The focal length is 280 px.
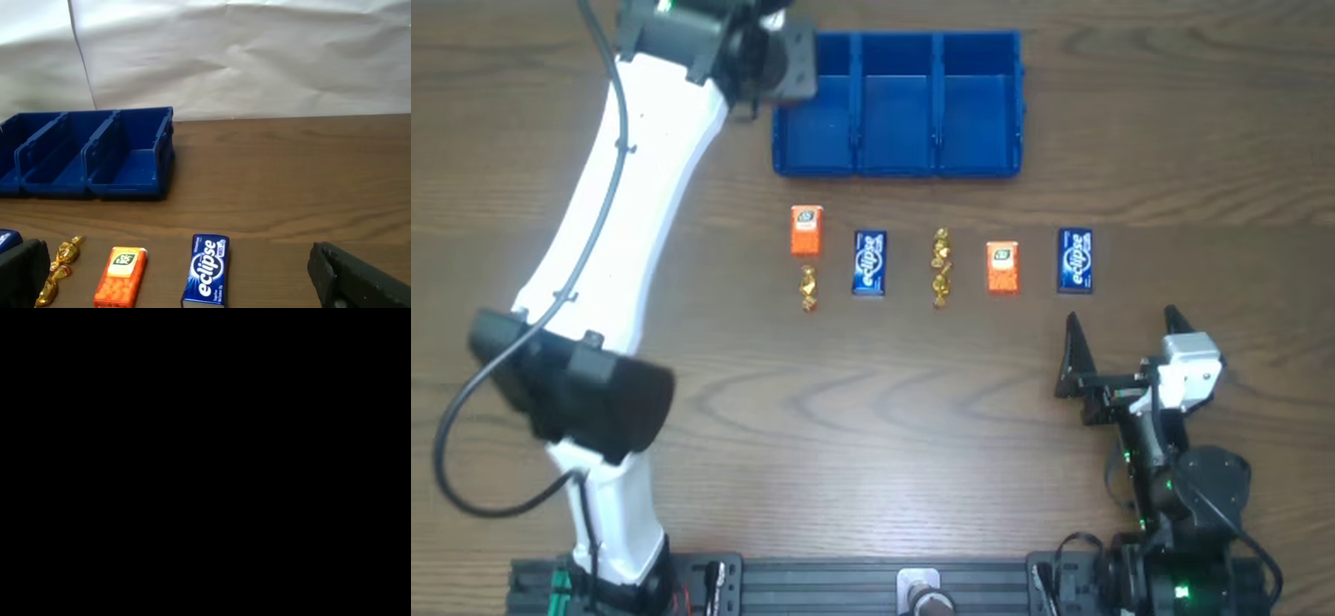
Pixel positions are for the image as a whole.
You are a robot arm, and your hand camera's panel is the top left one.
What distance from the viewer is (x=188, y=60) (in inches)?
21.89

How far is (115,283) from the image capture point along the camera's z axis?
0.847 ft

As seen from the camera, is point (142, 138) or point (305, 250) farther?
point (142, 138)

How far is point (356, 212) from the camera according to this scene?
1.170 feet

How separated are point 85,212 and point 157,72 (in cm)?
32.4

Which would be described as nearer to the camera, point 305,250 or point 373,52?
point 305,250

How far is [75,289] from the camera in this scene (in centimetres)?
27.1

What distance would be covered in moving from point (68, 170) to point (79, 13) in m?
0.303

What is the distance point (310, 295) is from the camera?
0.864 feet

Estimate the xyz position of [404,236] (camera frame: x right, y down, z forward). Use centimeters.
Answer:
(21.6, 9.0, 32.2)

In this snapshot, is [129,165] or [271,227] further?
[129,165]

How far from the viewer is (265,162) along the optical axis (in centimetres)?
46.4

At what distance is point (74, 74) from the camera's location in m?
0.575

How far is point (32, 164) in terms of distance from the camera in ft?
1.272

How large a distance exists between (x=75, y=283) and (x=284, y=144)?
39.4 centimetres

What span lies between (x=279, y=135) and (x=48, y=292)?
1.669 feet

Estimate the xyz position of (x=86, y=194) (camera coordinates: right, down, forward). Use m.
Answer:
(-0.165, 0.055, 0.377)

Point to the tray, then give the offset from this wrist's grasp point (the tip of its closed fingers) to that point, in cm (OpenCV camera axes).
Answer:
(68, 154), offset (-23.4, -3.1, 37.7)
